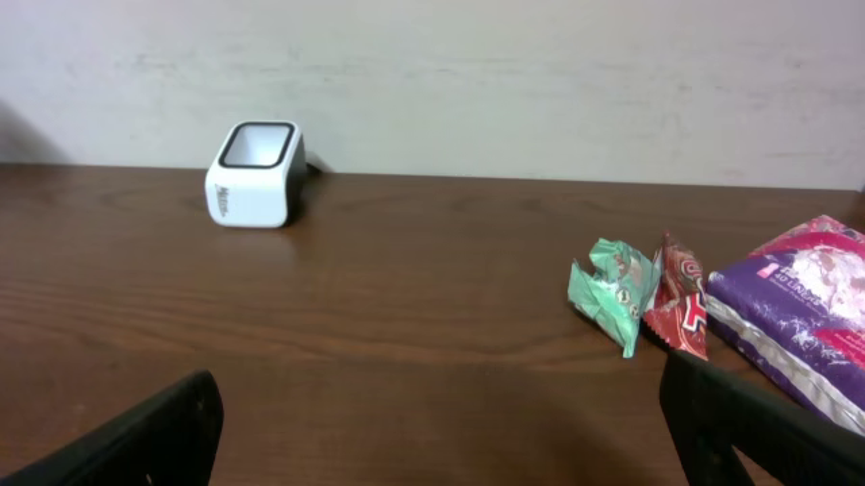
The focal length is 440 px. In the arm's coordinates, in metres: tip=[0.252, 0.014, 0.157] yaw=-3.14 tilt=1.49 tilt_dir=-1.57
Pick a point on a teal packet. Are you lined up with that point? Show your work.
Teal packet: at (611, 294)
Going straight down, the gripper lands: below the picture
Gap right in the picture ≈ 0.135 m
Gap up in the picture ≈ 0.201 m
Picture right, in the arm's axes = (cos(yaw), sin(yaw)) = (cos(-3.14), sin(-3.14)) = (-1.000, -0.002)
Picture up, in the arm's axes = (-sin(yaw), cos(yaw)) = (0.002, -1.000)
Move = gap right · picture right + gap up · picture up = 0.135 · (-1.000, -0.002) + 0.201 · (0.002, -1.000) = (-0.135, -0.201) m
Goal = tip + move = (0.252, 0.014) + (-0.135, -0.201) = (0.117, -0.187) m
Length of the move = √((-0.135)² + (-0.201)²) = 0.242 m
Lined up (within 0.02 m)? 0.242 ≥ 0.02, so no
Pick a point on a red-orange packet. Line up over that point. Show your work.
Red-orange packet: at (673, 316)
Going straight down, the gripper lands: below the picture
Gap right in the picture ≈ 0.175 m
Gap up in the picture ≈ 0.183 m
Picture right, in the arm's axes = (cos(yaw), sin(yaw)) = (cos(-3.14), sin(-3.14)) = (-1.000, -0.002)
Picture up, in the arm's axes = (-sin(yaw), cos(yaw)) = (0.002, -1.000)
Move = gap right · picture right + gap up · picture up = 0.175 · (-1.000, -0.002) + 0.183 · (0.002, -1.000) = (-0.175, -0.183) m
Goal = tip + move = (0.252, 0.014) + (-0.175, -0.183) = (0.077, -0.169) m
Length of the move = √((-0.175)² + (-0.183)²) = 0.253 m
Lined up to begin with (within 0.02 m)? 0.253 ≥ 0.02, so no
